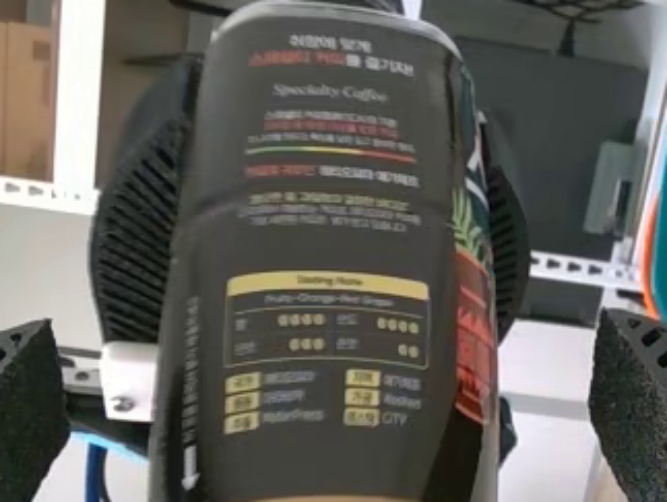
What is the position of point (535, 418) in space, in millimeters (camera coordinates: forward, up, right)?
(2631, -558, 676)

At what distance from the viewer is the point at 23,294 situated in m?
2.570

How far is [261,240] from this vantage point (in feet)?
0.445

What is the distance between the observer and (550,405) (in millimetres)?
2626

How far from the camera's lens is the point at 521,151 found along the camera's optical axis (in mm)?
1107

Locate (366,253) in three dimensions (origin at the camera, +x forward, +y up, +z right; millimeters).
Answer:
(133, -1, 6)

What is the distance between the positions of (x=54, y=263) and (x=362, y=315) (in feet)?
8.438

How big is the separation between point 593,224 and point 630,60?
0.251 m

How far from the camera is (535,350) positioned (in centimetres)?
259.9

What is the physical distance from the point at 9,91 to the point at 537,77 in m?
0.697

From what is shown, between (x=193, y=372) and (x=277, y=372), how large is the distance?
0.015m

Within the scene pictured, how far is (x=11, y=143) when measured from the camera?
1.115 m

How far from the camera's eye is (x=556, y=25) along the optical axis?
3.789ft

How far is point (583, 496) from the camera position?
2673 millimetres

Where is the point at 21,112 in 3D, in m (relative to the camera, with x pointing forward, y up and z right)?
(1.111, 0.178, -0.407)

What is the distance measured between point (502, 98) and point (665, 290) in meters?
0.511

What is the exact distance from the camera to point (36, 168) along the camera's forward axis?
1.119m
